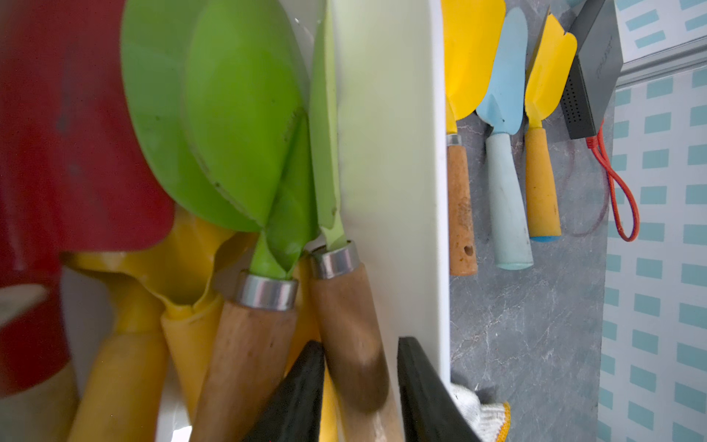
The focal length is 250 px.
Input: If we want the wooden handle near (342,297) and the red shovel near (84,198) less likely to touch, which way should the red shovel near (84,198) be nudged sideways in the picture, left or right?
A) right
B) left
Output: B
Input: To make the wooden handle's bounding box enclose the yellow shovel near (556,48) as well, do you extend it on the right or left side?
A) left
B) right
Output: B
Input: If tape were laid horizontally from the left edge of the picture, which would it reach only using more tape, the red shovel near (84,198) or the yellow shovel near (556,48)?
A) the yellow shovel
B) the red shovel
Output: A
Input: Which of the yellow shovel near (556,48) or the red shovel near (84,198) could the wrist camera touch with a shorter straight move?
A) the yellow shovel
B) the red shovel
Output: B
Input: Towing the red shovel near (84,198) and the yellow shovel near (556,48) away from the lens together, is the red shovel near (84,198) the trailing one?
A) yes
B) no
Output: A
